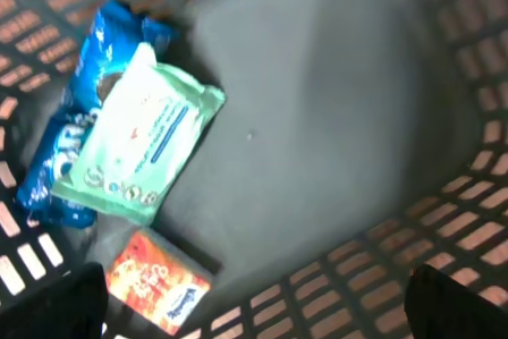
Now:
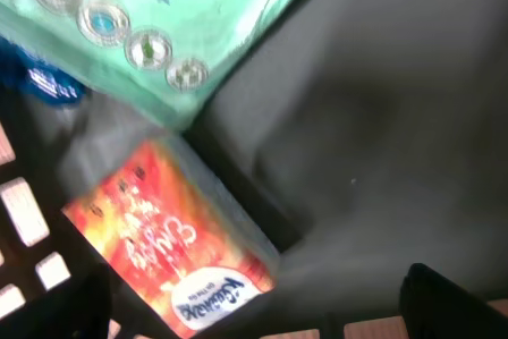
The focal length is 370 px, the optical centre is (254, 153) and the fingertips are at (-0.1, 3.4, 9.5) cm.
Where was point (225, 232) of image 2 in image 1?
[182, 266]
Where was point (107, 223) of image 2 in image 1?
[122, 279]
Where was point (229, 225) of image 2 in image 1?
[183, 263]
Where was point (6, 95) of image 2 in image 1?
[54, 230]
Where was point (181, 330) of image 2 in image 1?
[170, 328]
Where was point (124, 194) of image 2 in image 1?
[129, 260]
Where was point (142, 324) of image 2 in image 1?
[147, 337]
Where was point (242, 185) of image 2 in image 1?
[184, 244]
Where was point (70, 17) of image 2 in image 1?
[100, 187]
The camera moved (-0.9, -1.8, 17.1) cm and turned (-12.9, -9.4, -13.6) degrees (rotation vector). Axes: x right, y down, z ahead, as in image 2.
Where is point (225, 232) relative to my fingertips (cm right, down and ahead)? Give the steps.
Same point in image 1: (182, 266)
Lens distortion: small
With the camera's turn undone = (182, 266) rotated by (12.9, 9.4, 13.6) degrees = (231, 167)
Parallax in y = 167 - 232 = -65 px
Pixels from centre = 167 - 153 = 14 px
Depth = (focal length * move down - pixels from centre * move ahead) / parallax = (370 * (-1.8) - 14 * 17.1) / (-65) = (-666 - 239.4) / (-65) = -905.4 / (-65) = 13.9 cm
Right of the camera = (x - centre x) * depth / focal length = (225 - 254) * 13.9 / 370 = -1.1 cm
Down from the camera = (y - centre y) * depth / focal length = (232 - 153) * 13.9 / 370 = 3.0 cm
Offset = (right, down, depth) - fingertips = (-1.1, 3.0, 13.9) - (-0.1, 3.4, 9.5) = (-1.0, -0.4, 4.4) cm
Between the fingers? no
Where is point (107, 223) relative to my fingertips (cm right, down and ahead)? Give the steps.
Same point in image 1: (122, 279)
Lens distortion: small
With the camera's turn undone = (122, 279) rotated by (12.9, 9.4, 13.6) degrees = (177, 164)
Parallax in x = 177 - 107 = 70 px
Pixels from centre = 177 - 254 = -77 px
Depth = (focal length * move right - pixels from centre * move ahead) / parallax = (370 * (-0.9) - (-77) * 17.1) / 70 = (-333 - (-1316.7)) / 70 = 983.7 / 70 = 14.1 cm
Right of the camera = (x - centre x) * depth / focal length = (107 - 254) * 14.1 / 370 = -5.6 cm
Down from the camera = (y - centre y) * depth / focal length = (223 - 153) * 14.1 / 370 = 2.7 cm
Offset = (right, down, depth) - fingertips = (-5.6, 2.7, 14.1) - (-0.1, 3.4, 9.5) = (-5.5, -0.7, 4.6) cm
Between the fingers? no
